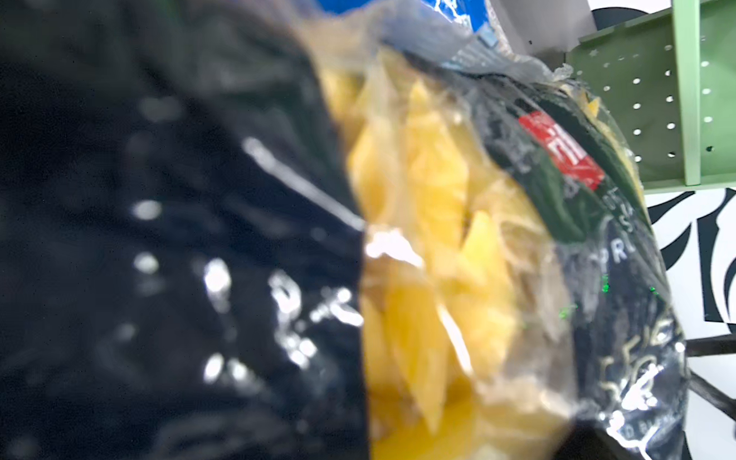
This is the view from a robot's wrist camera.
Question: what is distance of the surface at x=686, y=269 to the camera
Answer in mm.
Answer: About 599 millimeters

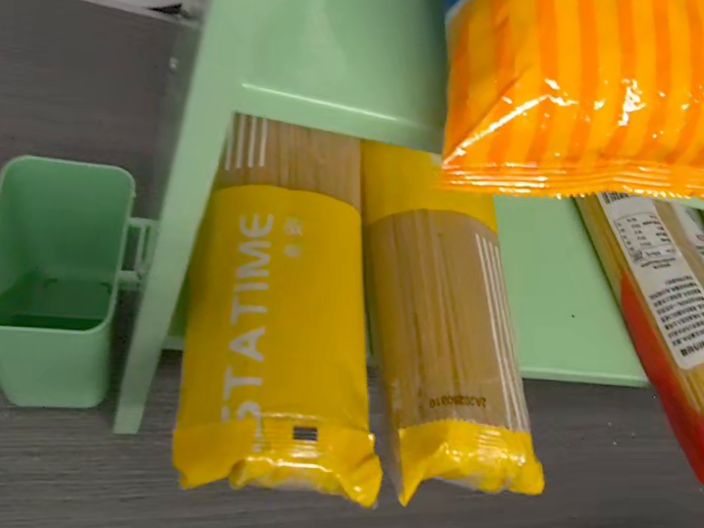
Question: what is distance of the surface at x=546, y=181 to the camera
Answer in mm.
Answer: About 185 millimeters

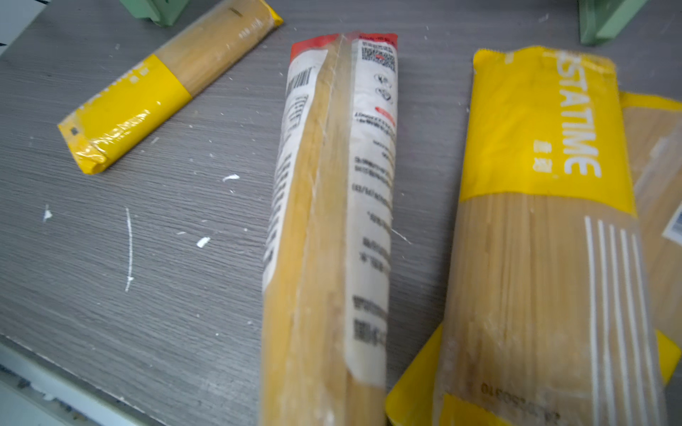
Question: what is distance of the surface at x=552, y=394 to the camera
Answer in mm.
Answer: About 92 millimeters

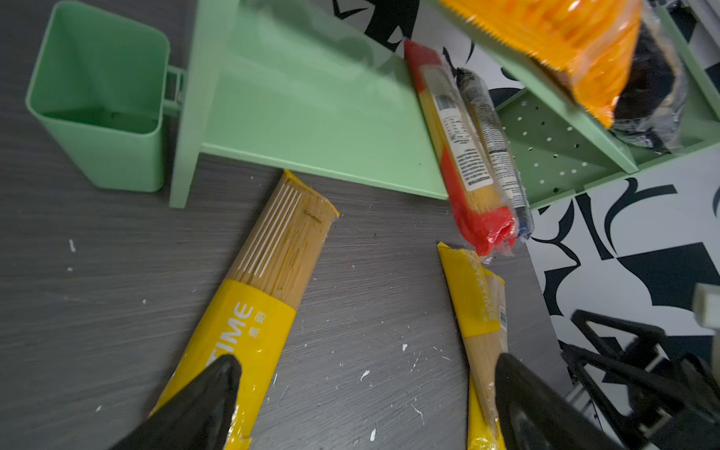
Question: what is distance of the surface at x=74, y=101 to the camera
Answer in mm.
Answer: About 198 millimeters

